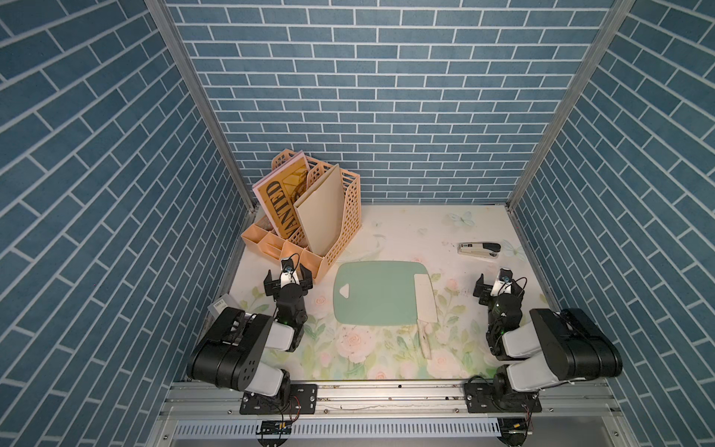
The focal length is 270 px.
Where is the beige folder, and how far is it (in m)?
(320, 211), 0.957 m
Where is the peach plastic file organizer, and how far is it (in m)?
(286, 155), 1.048 m
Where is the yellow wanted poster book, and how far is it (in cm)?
(277, 191), 92.3 cm
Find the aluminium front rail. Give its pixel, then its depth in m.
(343, 401), 0.772 m
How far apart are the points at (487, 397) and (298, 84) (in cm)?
108.0
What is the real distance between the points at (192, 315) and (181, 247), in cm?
22.3
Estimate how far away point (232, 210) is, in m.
1.12
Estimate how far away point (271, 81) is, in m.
0.86
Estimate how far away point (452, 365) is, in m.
0.81
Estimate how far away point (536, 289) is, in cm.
97.8
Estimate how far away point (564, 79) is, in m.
0.87
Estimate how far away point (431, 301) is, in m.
0.93
